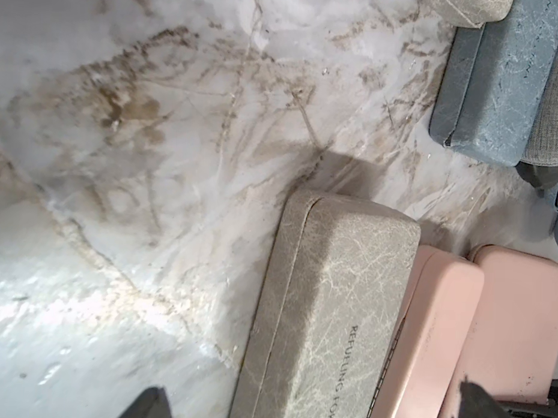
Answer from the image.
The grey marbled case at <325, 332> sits 17.5 centimetres from the camera.
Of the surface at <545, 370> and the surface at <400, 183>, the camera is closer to the surface at <400, 183>.
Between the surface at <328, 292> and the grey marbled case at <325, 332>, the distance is 1.8 centimetres.
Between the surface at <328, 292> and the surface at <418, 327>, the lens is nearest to the surface at <328, 292>.
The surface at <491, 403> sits 8.3 centimetres from the camera.
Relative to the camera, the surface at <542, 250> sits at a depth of 42.6 centimetres.
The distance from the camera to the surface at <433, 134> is 23.2 centimetres.
